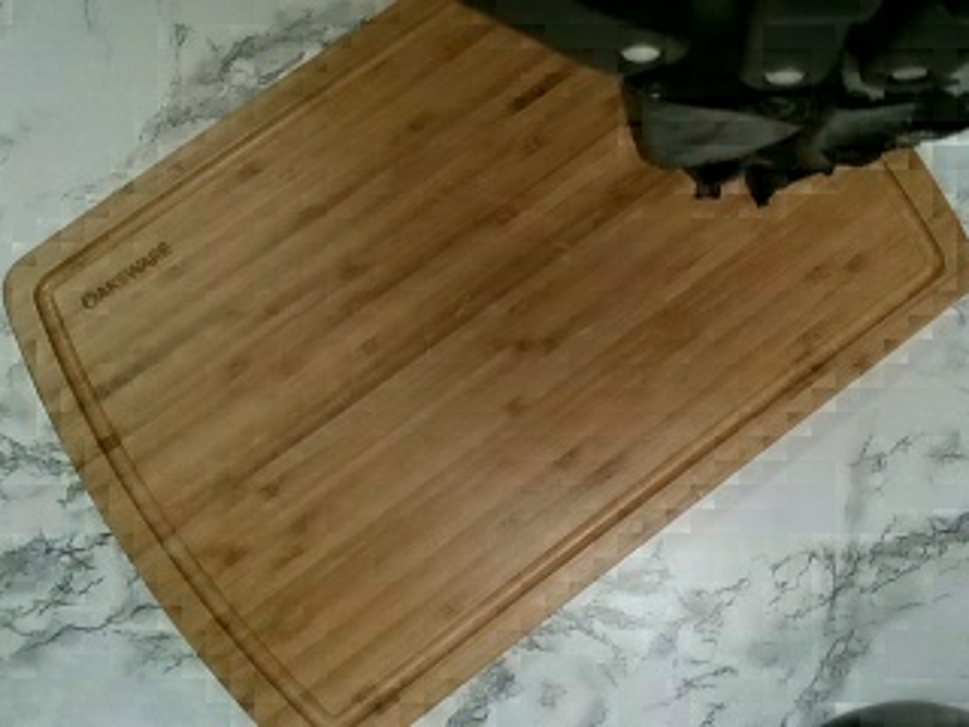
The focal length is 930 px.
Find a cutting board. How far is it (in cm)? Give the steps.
Location: (446, 377)
Opposite edges: (304, 67), (649, 527)
Span in the image = sqrt((649 - 304)^2 + (527 - 67)^2) = 575 px
True span: about 29.2 cm
Distance = focal length * true span / span in the image = 930 * 29.2 / 575 = 47.2 cm
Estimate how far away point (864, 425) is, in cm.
46.1
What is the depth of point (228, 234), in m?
0.47
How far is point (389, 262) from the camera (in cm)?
46.2
